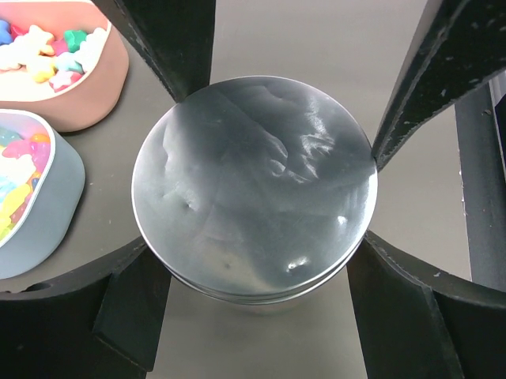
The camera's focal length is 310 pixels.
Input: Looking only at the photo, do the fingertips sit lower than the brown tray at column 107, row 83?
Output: Yes.
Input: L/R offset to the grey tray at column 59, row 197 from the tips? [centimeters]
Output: Left 12.4 centimeters.
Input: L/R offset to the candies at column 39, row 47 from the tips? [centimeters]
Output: Left 18.8 centimeters.
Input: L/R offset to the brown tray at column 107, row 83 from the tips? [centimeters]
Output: Left 11.3 centimeters.
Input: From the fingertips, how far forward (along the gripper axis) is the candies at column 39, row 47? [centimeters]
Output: 17.7 centimeters.
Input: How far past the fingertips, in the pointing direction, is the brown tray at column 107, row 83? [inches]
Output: 4.9 inches.
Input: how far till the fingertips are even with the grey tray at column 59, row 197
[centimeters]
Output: 3.6 centimeters.
